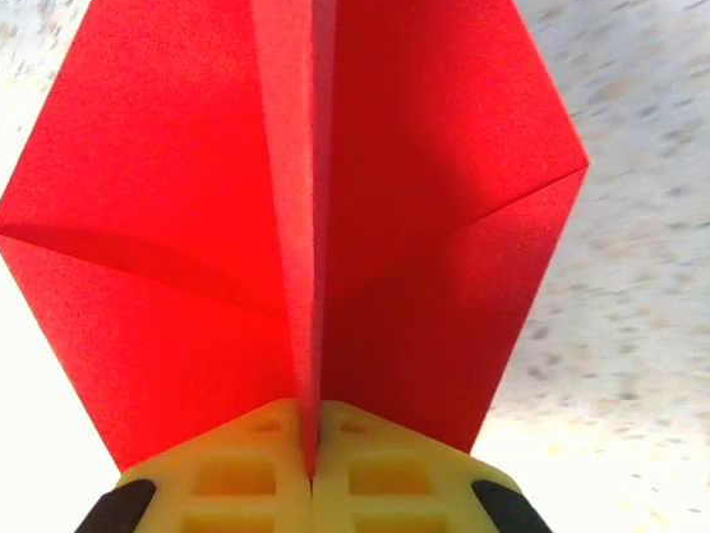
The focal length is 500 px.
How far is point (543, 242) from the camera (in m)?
0.090
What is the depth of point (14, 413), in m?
0.165
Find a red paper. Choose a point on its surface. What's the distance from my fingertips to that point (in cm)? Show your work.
Where the fingertips would meet: pixel (311, 427), depth ≈ 9.3 cm
Red paper: pixel (224, 178), depth ≈ 8.3 cm
Forward = object depth - fingertip depth = 8.3 - 9.3 = -1.0 cm
Right of the fingertips ≈ -1.5 cm
Down from the fingertips ≈ -4.5 cm
Total distance = √(forward² + right² + down²) = √((-1.0)² + (-1.5)² + (-4.5)²) = 4.8 cm
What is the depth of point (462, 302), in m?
0.089
